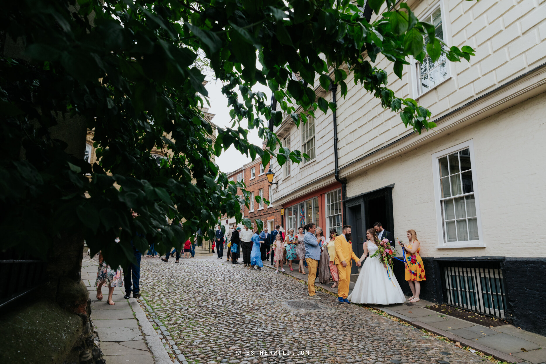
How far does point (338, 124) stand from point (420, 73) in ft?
13.6

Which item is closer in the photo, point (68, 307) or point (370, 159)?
point (68, 307)

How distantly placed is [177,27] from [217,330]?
179 inches

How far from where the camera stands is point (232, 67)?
2.62 meters

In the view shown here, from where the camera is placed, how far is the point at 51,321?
7.89 feet

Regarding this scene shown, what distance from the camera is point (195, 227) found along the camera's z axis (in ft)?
8.73

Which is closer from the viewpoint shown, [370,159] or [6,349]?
[6,349]

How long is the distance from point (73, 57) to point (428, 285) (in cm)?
849

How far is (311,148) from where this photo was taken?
14.9 metres

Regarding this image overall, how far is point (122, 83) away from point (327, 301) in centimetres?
791

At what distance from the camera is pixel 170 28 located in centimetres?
147

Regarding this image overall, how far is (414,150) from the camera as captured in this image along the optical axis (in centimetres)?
873

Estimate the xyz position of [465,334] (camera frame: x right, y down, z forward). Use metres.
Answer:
(3.11, 2.46, 5.53)

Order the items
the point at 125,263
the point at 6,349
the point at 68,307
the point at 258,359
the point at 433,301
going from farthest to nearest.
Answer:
1. the point at 433,301
2. the point at 258,359
3. the point at 68,307
4. the point at 6,349
5. the point at 125,263

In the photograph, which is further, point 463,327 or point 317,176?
point 317,176

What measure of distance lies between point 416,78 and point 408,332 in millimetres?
6009

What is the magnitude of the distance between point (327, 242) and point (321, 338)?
7487 mm

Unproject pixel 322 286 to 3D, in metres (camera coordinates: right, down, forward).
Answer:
(1.51, 3.21, 10.53)

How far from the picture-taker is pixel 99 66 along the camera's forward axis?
989 mm

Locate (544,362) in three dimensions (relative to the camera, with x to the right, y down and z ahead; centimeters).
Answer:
(346, 230, 437)

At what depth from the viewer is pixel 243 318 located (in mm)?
6324

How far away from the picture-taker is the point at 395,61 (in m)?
2.27

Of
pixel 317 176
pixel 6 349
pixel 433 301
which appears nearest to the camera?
pixel 6 349
